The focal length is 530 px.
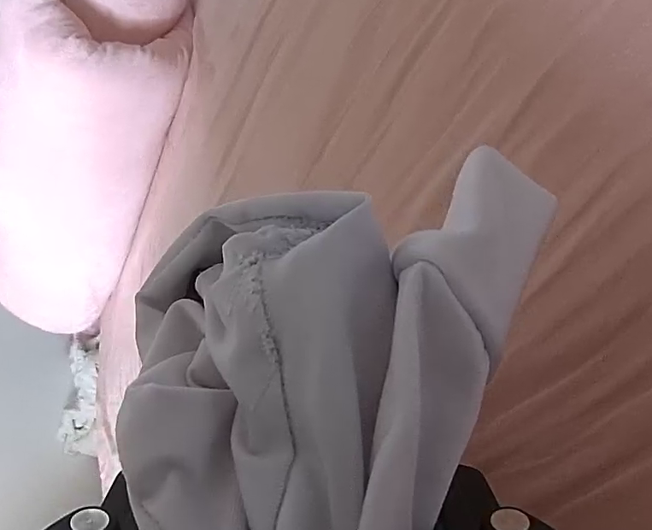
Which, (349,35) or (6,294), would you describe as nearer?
(349,35)

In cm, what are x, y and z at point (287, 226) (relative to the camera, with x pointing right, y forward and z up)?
(-0.8, 10.4, 0.8)

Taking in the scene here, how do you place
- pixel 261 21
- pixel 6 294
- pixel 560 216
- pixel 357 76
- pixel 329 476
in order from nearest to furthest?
1. pixel 329 476
2. pixel 560 216
3. pixel 357 76
4. pixel 261 21
5. pixel 6 294

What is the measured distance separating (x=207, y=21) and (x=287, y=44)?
17.49 inches

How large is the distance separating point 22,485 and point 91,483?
1.108 ft

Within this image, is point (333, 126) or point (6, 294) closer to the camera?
point (333, 126)

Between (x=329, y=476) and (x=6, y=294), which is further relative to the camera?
(x=6, y=294)

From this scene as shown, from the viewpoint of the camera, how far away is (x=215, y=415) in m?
0.09

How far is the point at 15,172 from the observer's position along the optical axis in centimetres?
90.6

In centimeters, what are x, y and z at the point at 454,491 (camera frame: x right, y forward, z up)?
(2.4, 9.0, -4.1)

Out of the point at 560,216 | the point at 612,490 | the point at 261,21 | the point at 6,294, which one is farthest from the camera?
the point at 6,294

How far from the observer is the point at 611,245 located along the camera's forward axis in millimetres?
159

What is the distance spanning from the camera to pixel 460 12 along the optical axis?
9.78 inches

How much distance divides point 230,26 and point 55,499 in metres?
2.24

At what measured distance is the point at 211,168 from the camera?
0.62 metres

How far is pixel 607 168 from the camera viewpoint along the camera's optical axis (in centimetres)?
16.3

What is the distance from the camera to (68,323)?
47.12 inches

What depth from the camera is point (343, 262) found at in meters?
0.09

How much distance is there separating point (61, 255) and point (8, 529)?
5.414 feet

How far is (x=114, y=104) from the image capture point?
0.84m

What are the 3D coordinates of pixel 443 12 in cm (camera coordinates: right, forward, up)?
(6.4, 26.1, 13.7)

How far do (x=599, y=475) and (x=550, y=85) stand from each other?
14.6 centimetres

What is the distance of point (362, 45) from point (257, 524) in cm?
32.5
